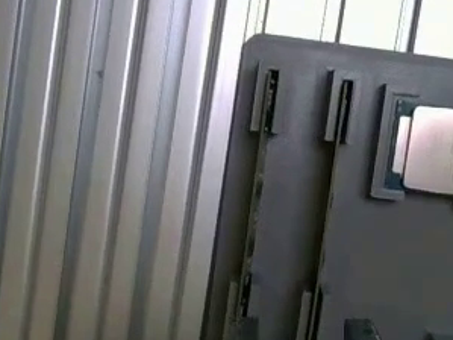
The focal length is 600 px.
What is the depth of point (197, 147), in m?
0.32
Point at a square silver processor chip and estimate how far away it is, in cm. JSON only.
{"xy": [446, 137], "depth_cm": 29.6}
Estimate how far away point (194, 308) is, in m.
0.32
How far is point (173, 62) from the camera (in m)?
0.32
